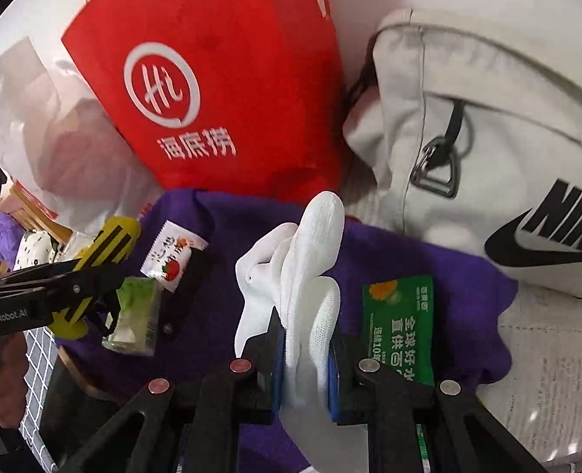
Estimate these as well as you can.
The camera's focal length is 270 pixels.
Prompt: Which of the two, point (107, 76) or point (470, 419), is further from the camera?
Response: Point (107, 76)

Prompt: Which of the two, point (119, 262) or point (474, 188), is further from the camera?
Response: Point (119, 262)

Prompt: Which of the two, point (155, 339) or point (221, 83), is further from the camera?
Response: Point (155, 339)

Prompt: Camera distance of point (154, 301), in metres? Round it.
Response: 0.22 metres

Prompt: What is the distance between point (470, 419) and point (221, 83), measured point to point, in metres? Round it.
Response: 0.21 metres

